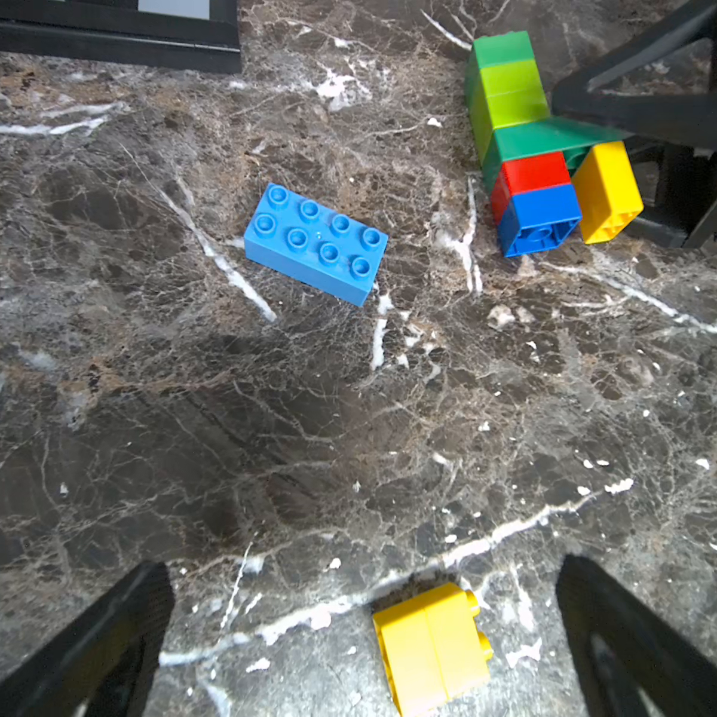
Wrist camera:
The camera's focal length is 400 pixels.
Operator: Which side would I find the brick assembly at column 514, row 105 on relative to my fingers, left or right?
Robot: right
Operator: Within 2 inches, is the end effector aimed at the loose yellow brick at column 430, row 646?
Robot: nope
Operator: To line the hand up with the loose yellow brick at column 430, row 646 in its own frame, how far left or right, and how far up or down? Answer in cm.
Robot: right 2.9, down 8.3
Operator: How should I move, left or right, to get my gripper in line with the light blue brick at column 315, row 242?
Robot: left
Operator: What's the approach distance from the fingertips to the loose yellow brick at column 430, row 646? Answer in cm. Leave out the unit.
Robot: 3.0
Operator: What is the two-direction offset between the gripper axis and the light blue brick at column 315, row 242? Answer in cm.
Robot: left 2.0, up 4.4
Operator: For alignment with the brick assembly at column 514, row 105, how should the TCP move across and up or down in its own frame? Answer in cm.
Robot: right 8.8, up 10.0
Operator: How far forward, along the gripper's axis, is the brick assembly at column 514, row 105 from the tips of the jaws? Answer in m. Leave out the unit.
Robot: 0.197
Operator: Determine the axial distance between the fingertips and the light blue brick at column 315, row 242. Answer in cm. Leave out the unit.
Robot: 13.0
